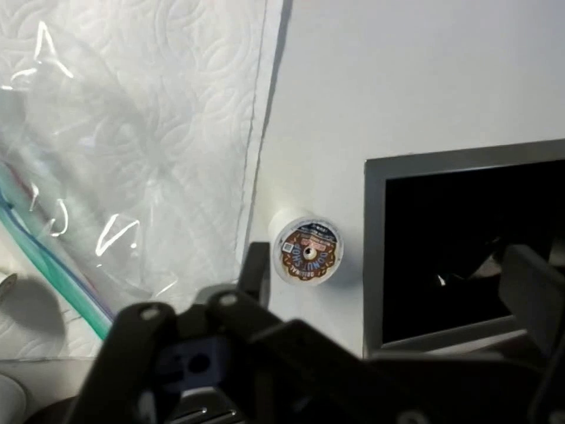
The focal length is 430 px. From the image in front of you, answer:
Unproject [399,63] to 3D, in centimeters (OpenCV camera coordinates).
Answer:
(8.4, -10.6, 30.5)

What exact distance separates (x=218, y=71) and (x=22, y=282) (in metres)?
0.186

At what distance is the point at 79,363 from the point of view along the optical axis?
316 millimetres

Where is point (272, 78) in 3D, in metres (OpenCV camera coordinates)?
(-0.006, -0.089, 0.289)

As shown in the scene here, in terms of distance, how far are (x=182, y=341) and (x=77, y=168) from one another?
20.3cm

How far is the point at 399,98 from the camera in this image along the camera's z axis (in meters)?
0.314

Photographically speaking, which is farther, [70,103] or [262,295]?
[70,103]

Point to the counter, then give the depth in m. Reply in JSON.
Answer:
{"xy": [454, 70], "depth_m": 0.317}

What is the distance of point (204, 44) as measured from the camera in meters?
0.271

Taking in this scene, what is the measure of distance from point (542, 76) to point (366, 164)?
16.2 centimetres

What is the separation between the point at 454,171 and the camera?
13.48 inches

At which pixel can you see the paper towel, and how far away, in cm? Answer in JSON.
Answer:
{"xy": [207, 77], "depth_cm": 27.7}

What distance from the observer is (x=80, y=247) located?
0.290 meters

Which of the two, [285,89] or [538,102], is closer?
[285,89]

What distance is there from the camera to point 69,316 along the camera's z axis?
0.992 ft

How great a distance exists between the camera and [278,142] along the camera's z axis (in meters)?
0.303

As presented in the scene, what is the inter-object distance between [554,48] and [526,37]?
0.096ft

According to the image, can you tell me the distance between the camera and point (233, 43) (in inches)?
10.79

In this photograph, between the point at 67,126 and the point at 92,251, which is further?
the point at 92,251
